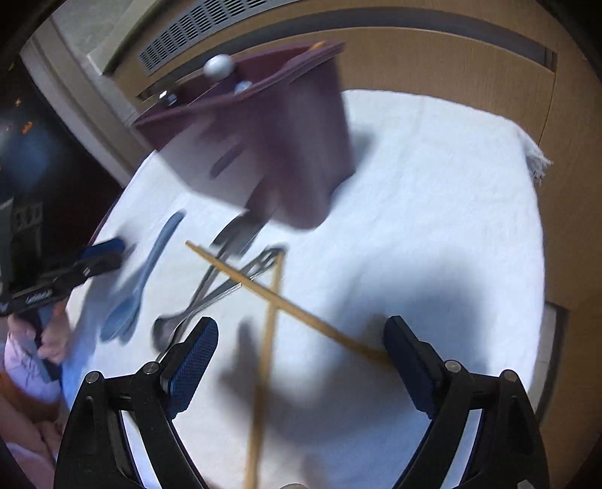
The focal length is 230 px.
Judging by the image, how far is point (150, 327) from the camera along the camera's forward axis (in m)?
0.162

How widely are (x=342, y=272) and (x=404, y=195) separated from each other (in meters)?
0.073

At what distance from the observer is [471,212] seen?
0.412 feet

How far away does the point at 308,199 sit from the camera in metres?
0.135

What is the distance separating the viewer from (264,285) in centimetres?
14.8

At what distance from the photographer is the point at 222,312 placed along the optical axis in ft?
0.488

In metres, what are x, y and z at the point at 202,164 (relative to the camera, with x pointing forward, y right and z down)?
(0.145, -0.068, -0.064)

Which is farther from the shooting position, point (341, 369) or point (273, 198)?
point (273, 198)

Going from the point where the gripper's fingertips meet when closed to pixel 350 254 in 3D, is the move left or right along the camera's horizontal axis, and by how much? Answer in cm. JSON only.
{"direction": "right", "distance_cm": 3.0}

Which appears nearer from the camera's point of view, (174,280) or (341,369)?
(341,369)

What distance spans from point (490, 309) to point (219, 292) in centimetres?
17.7

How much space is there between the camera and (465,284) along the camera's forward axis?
0.108m

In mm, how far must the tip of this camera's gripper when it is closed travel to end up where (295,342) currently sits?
14

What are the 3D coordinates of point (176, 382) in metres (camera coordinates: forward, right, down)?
(0.066, -0.044, 0.046)

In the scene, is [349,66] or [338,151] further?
[349,66]

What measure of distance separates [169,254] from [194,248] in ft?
0.110

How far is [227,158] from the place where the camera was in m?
0.119

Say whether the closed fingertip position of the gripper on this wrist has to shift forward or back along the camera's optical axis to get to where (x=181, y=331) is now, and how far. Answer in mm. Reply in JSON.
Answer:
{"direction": "forward", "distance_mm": 21}

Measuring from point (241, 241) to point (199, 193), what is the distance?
9.1cm

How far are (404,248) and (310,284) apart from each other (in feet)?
0.203

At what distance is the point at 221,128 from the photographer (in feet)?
0.305

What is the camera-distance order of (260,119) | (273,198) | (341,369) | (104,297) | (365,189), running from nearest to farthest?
(260,119)
(341,369)
(273,198)
(365,189)
(104,297)

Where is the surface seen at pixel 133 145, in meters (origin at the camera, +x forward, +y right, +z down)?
(0.530, -0.527, -0.347)

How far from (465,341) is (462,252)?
5.4 centimetres

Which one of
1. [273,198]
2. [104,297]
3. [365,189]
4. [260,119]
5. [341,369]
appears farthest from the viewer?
[104,297]

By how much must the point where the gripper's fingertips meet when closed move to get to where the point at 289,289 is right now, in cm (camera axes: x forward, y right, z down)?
(1.3, -0.7, -1.6)

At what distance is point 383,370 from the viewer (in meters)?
0.104
